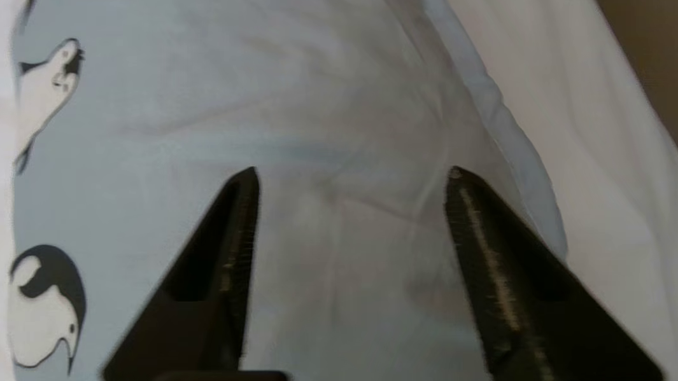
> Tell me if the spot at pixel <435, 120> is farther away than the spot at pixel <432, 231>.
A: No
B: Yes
B: Yes
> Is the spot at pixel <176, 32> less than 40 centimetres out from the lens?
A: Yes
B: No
A: Yes
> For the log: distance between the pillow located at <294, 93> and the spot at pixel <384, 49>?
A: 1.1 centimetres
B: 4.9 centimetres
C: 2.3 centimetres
B: 4.9 centimetres
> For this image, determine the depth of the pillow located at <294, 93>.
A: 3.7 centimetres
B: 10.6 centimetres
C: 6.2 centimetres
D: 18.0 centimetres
D: 18.0 centimetres
